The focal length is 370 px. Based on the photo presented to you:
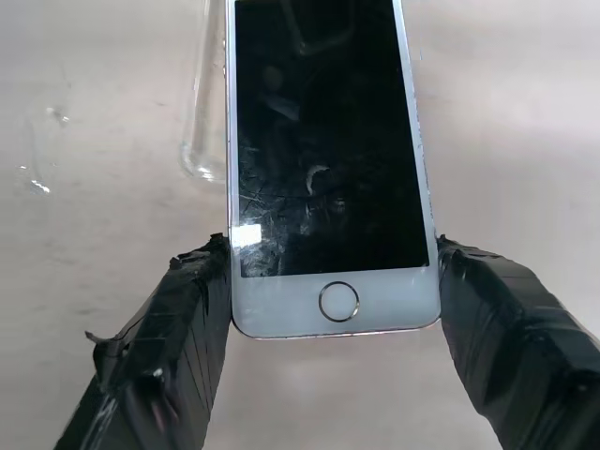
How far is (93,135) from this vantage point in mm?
144

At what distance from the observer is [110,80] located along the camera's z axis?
149 millimetres

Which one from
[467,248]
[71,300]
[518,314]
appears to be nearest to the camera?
[518,314]

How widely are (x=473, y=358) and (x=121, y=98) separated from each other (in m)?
0.151

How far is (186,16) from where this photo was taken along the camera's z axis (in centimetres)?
15.7

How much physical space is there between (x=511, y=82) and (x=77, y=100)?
7.25 inches

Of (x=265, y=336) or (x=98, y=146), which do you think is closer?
(x=265, y=336)

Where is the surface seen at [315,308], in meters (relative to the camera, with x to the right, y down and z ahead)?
(0.005, 0.021, 0.092)

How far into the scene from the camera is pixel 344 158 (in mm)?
100

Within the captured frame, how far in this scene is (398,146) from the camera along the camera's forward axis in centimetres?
10.1

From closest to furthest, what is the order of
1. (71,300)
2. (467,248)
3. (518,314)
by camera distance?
(518,314) < (467,248) < (71,300)

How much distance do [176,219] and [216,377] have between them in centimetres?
7.4

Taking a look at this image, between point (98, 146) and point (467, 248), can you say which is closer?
point (467, 248)

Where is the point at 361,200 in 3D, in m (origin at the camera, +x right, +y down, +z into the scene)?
(0.017, -0.006, 0.097)

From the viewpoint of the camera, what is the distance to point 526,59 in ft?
0.545

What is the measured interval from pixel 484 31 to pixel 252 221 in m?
0.148

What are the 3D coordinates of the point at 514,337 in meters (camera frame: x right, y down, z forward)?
(0.037, 0.019, 0.062)

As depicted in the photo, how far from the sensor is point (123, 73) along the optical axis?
150mm

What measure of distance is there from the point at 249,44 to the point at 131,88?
69mm

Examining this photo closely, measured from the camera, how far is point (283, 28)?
10.7cm

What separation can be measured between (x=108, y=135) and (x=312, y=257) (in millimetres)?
103

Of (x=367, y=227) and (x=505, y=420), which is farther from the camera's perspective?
(x=367, y=227)

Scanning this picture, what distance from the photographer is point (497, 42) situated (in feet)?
0.546
